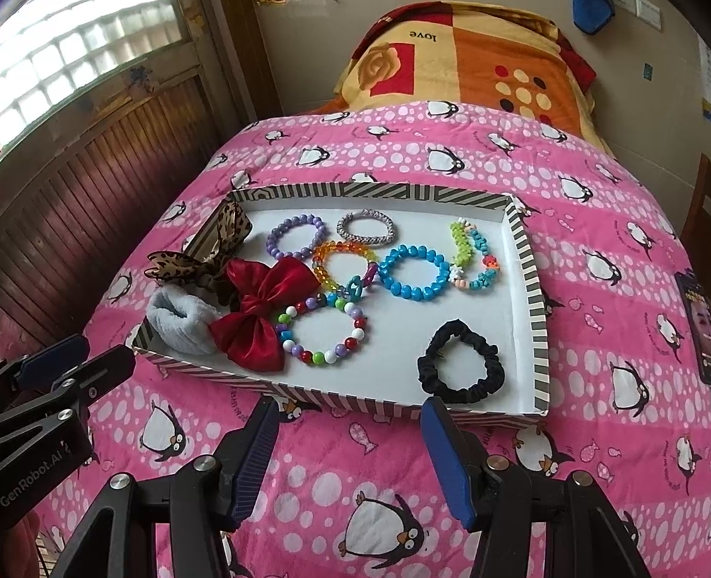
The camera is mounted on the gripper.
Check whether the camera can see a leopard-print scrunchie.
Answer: Yes
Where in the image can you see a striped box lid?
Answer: x=535, y=317
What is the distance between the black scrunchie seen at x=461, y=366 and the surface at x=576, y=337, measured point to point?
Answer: Around 4.6 inches, point to point.
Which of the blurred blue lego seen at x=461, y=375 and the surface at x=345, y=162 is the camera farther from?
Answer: I can't answer that: there isn't a blurred blue lego in the photo.
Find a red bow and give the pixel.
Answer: x=264, y=302
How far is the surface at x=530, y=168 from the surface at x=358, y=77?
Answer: Looks like 15.6 inches.
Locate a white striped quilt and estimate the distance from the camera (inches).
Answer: No white striped quilt in view, so I can't say.
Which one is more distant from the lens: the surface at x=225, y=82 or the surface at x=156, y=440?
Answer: The surface at x=225, y=82, by depth.
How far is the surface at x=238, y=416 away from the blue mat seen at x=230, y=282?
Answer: No blue mat in view, so I can't say.
